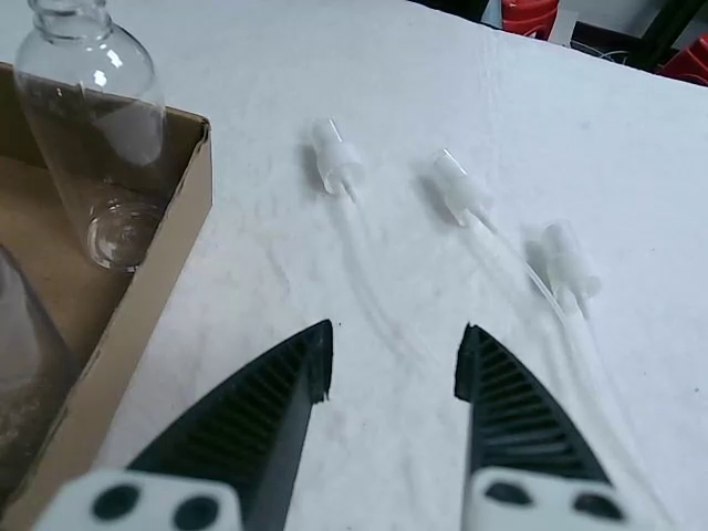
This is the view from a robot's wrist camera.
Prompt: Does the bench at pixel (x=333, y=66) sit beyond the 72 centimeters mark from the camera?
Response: No.

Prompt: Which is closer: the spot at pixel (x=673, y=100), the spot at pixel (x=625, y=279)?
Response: The spot at pixel (x=625, y=279).

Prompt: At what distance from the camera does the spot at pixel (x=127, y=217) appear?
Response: 20 centimeters.

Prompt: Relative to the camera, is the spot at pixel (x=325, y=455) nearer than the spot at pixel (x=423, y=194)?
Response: Yes.

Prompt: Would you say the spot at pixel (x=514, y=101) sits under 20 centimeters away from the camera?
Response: No.

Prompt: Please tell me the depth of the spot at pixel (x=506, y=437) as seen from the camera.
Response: 9 centimeters.

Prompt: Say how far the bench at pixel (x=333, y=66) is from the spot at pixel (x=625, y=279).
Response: 22 centimeters.

